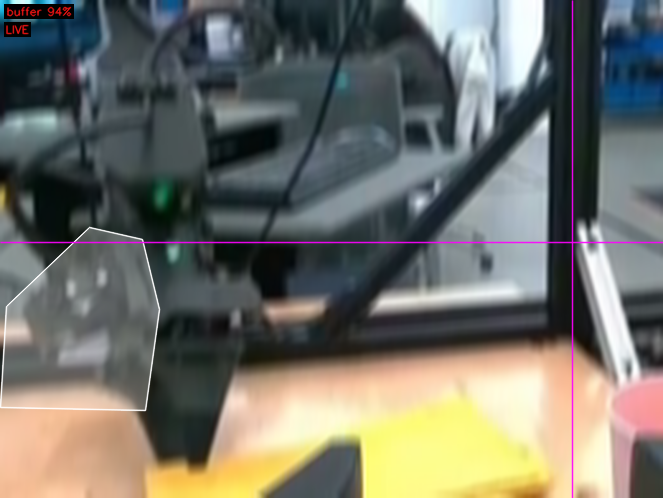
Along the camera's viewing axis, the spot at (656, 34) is 5.80 m out.
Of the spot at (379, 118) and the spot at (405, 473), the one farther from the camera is the spot at (379, 118).
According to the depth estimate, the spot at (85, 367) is 0.70 m from the camera.
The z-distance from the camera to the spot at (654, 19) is 5.77 m.
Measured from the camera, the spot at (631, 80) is 5.92 m away.
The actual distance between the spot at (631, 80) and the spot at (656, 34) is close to 0.35 m.
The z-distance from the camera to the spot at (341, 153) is 1.30 m.
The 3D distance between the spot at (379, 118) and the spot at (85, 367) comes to 1.80 m.
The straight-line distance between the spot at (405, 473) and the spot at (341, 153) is 0.85 m.
